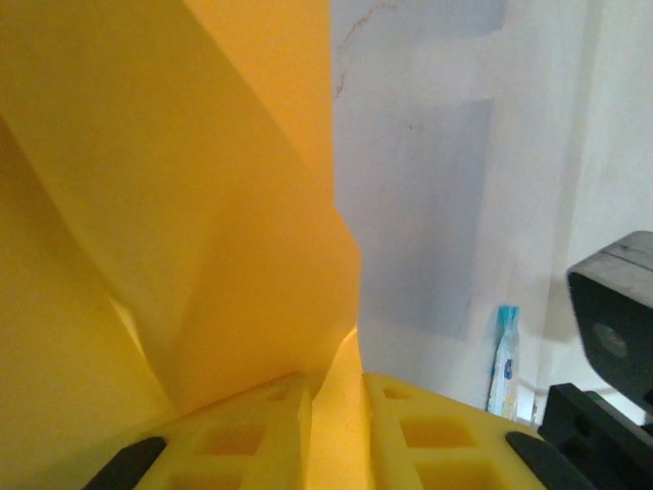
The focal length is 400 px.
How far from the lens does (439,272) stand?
18.0cm

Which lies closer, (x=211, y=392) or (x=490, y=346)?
(x=211, y=392)

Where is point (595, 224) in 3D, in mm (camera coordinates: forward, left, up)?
(579, -391, 30)

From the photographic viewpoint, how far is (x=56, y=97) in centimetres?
5.1

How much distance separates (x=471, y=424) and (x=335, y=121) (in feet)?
0.242

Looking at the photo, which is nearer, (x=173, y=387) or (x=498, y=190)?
(x=173, y=387)

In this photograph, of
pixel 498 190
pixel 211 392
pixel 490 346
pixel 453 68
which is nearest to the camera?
pixel 211 392

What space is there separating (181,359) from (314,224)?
0.144ft

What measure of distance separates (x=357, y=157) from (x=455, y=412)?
7.0cm

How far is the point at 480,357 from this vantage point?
0.267m

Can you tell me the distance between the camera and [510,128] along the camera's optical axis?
10.02 inches

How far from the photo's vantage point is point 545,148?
0.377m

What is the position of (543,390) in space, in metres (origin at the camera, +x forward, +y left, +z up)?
(0.629, -0.342, -0.231)

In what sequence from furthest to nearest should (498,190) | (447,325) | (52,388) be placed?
1. (498,190)
2. (447,325)
3. (52,388)

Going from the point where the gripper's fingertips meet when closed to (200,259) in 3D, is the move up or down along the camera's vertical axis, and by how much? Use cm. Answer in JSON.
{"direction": "up", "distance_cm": 3.2}

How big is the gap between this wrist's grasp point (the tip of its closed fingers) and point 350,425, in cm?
2.7

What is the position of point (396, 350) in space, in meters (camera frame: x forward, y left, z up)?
(0.152, -0.026, -0.040)

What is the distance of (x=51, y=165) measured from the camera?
52 millimetres

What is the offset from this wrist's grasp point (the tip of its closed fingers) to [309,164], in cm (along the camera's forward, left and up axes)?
(0.1, 0.6, 5.4)

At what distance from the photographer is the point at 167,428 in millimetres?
66

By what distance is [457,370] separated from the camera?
0.226 m

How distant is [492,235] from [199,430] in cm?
22.6

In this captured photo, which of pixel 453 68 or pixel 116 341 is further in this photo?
pixel 453 68

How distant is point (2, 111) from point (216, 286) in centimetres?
4.1

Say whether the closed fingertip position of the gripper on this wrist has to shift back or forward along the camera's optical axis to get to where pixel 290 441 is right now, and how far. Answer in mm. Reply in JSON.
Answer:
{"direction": "back", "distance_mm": 28}

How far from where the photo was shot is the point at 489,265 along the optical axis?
0.254 metres
